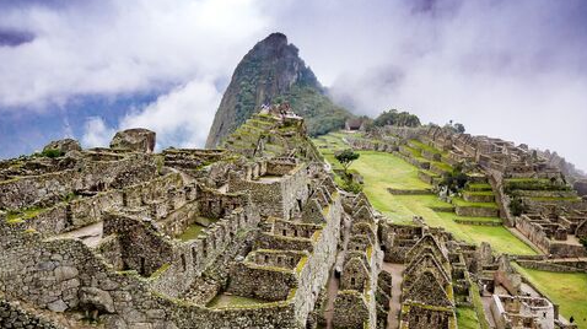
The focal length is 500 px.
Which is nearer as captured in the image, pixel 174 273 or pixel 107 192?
pixel 174 273

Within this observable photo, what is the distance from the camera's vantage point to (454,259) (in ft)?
122

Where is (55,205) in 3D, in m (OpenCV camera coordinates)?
(-8.16, 1.41, 17.02)

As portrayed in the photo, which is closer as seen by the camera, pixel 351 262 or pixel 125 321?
pixel 125 321

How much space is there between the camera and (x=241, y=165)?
28.8 m

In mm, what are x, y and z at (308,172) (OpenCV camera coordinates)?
(1169, 617, 38073)

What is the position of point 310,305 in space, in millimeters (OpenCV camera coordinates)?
(637, 5424, 19199)

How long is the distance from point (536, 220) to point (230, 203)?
197 feet

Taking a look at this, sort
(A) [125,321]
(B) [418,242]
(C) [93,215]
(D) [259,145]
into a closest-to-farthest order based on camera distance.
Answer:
(A) [125,321]
(C) [93,215]
(B) [418,242]
(D) [259,145]

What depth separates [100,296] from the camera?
45.4 ft

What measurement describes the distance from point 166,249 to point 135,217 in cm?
146

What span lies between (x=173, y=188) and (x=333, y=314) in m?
8.69

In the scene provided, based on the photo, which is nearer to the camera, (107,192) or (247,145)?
(107,192)

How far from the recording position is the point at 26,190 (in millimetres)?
19065

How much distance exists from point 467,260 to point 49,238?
113ft

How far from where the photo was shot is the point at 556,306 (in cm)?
4020

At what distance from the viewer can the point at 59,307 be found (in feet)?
44.2

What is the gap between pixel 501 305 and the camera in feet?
113

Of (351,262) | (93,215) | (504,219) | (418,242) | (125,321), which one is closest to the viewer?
(125,321)

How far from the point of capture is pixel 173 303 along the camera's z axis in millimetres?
14338

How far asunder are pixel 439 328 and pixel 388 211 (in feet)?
111

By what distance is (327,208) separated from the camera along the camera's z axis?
92.5 ft

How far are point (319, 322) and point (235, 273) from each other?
4.48 metres
